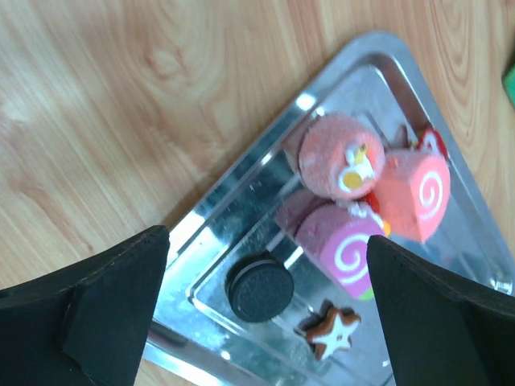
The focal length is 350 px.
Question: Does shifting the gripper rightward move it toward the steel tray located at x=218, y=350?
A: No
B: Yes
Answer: A

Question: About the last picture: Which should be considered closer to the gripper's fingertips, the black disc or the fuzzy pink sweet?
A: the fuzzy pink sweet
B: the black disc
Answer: B

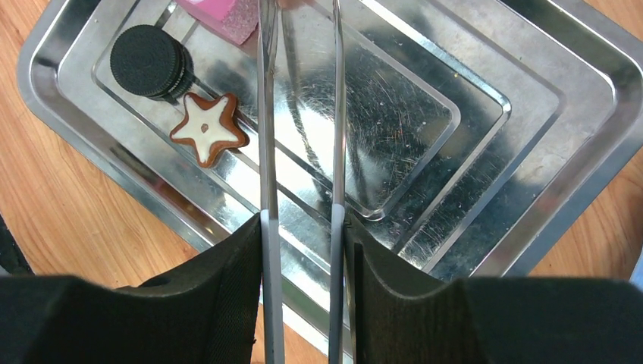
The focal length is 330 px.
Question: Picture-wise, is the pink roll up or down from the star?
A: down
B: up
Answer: B

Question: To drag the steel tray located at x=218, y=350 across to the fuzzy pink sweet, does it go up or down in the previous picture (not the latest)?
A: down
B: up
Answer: B

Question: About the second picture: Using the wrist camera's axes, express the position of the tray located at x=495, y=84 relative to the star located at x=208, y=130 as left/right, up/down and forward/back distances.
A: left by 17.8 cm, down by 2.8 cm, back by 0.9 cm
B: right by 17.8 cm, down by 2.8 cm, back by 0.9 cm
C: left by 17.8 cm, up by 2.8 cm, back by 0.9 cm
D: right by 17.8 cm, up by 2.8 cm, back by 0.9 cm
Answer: D

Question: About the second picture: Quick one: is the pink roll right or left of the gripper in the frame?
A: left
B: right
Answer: A

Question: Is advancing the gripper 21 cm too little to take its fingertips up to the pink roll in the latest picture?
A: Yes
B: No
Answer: B

